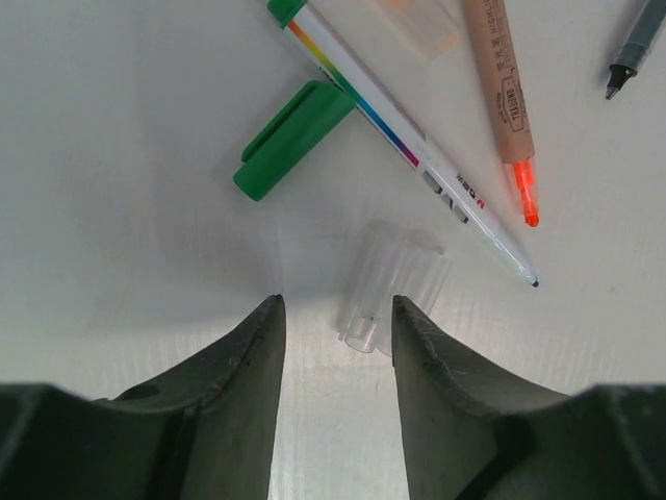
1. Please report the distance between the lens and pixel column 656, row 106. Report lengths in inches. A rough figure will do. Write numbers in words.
Six inches
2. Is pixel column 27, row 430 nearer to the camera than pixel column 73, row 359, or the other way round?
Pixel column 27, row 430
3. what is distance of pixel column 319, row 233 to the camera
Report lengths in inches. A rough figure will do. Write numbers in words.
Six inches
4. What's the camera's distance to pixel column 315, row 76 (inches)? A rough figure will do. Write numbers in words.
Five inches
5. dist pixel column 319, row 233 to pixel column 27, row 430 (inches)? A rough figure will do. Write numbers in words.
Five inches
